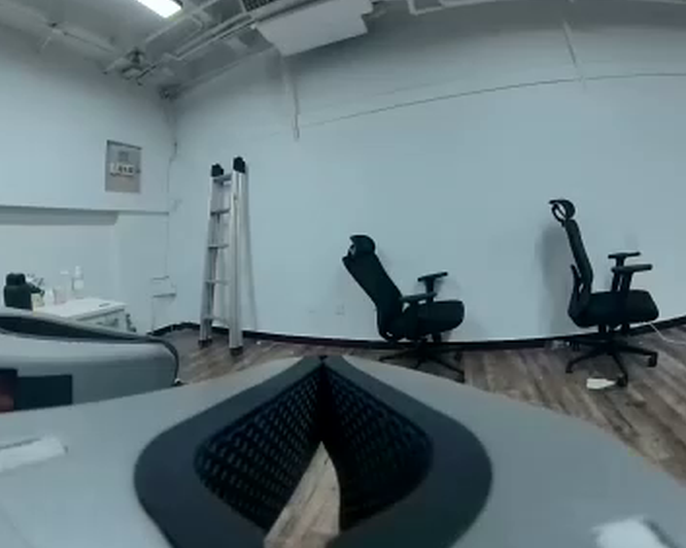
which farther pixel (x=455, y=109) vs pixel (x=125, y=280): Pixel (x=125, y=280)
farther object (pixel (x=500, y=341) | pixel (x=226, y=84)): Pixel (x=226, y=84)
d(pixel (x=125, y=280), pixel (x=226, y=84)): 2.68 m
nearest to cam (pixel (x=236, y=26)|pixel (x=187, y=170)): Pixel (x=236, y=26)
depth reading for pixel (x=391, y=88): 2.34 m
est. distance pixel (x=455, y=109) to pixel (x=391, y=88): 0.63 m
